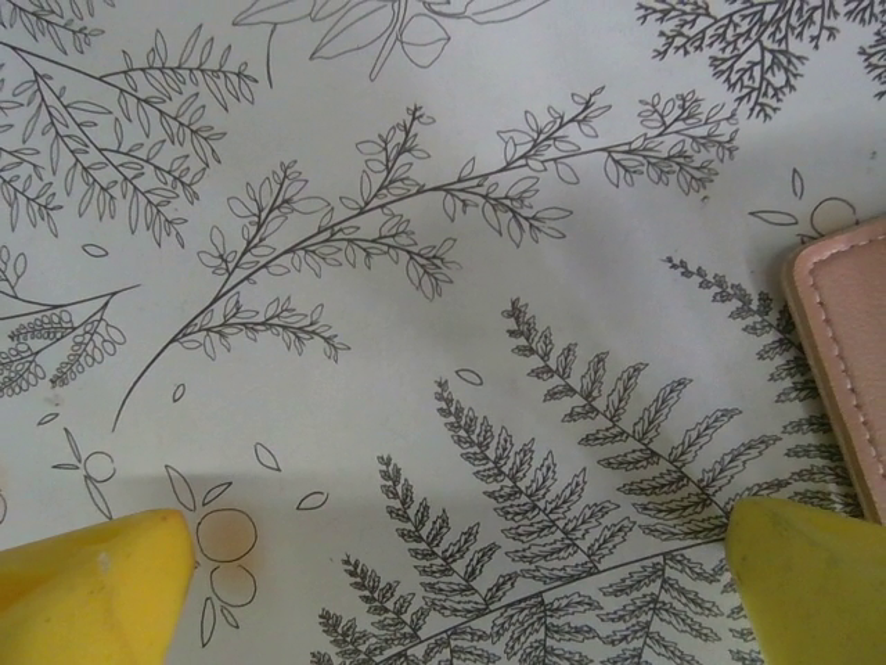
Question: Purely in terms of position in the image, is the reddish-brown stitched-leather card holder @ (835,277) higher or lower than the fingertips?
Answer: In the image, the reddish-brown stitched-leather card holder @ (835,277) appears higher than the fingertips.

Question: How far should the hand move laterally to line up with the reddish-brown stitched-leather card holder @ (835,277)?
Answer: Estimate: 61 mm right.

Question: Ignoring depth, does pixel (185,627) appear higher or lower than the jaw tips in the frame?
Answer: Pixel (185,627) is lower in the frame.

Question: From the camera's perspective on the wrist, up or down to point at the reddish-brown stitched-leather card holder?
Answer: Up.

